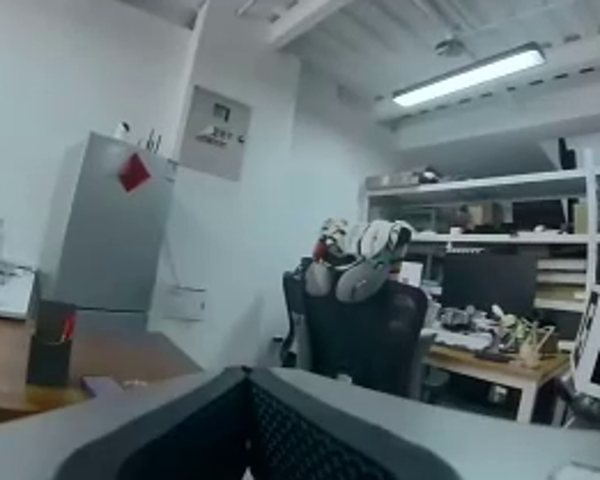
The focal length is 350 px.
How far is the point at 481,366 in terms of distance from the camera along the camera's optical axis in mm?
1448

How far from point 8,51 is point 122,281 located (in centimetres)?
164.6

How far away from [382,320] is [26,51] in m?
2.49

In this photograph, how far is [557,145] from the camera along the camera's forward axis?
3.96 metres

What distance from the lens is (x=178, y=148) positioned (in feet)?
6.98

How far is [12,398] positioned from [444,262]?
2.48m

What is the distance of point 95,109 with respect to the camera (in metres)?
1.91

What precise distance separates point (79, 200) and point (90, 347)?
86.3cm

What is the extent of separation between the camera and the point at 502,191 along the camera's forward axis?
273.2 cm

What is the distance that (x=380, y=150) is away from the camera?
3.84 metres

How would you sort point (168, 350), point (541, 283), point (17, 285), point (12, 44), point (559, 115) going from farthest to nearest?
point (559, 115) > point (541, 283) > point (12, 44) > point (17, 285) > point (168, 350)

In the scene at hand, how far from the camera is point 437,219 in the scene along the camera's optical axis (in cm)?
339.4

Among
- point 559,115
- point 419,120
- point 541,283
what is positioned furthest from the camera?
point 419,120

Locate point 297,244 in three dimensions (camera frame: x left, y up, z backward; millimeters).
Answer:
(18, -41, -3046)

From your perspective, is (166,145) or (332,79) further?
(332,79)

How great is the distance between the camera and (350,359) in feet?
4.37

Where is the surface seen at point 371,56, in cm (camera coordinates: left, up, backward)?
(-68.6, 165.5, -290.5)

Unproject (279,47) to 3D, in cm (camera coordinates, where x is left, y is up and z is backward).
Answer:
(13.9, 158.4, -258.7)

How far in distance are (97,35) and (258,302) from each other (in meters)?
2.26

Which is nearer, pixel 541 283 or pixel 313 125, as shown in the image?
pixel 541 283

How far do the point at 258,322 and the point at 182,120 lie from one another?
158.4cm

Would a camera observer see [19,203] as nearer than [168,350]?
No

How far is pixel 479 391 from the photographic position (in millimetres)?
2613
